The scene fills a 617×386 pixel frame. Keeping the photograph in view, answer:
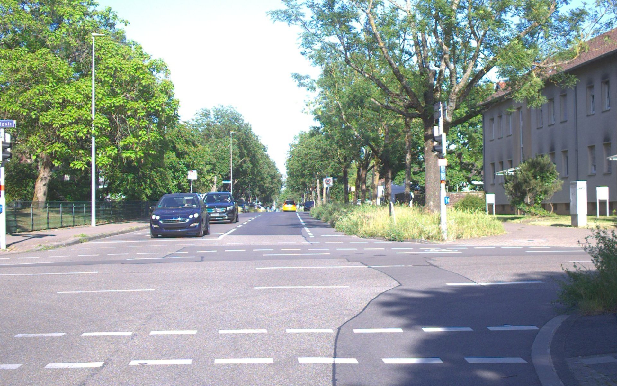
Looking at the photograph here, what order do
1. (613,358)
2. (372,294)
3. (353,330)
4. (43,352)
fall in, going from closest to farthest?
(613,358)
(43,352)
(353,330)
(372,294)

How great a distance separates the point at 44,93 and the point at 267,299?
35573 millimetres

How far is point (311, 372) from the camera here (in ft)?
29.3

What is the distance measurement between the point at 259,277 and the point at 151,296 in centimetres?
332

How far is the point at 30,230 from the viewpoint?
37.3 metres

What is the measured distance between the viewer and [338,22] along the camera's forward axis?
35.7m

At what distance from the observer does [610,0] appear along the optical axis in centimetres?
3494

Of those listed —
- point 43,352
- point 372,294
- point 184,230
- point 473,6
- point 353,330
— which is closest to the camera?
point 43,352

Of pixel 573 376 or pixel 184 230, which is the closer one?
pixel 573 376

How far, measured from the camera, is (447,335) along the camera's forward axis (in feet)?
36.3

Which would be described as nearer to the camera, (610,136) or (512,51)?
(512,51)

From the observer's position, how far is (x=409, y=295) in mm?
15239

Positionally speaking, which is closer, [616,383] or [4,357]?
[616,383]

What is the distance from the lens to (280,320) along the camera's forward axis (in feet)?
40.7

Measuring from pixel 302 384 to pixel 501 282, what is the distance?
9.33 metres

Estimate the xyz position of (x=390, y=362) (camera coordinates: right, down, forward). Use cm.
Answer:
(73, 150, 960)

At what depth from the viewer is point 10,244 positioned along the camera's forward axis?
30543 millimetres

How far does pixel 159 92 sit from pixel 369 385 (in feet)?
145

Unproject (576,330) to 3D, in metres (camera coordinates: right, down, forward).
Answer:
(2.75, 1.43, 11.23)

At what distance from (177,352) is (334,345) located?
150cm

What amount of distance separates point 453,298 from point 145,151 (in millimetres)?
38402

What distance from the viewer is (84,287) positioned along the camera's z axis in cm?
1731

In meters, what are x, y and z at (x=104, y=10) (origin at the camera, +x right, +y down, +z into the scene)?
(-10.04, -8.81, 54.63)
